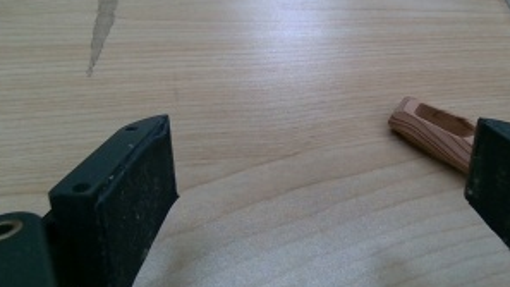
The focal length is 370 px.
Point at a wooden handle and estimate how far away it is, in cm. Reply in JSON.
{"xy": [442, 133], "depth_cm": 13.5}
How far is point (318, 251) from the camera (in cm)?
11.7
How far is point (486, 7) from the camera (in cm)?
21.4
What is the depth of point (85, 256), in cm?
6.3
